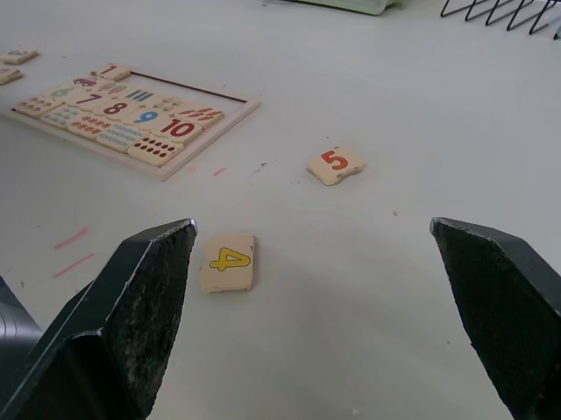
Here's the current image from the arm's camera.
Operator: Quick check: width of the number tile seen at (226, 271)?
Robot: About 2.5 centimeters
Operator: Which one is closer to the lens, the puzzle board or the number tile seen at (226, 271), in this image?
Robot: The number tile
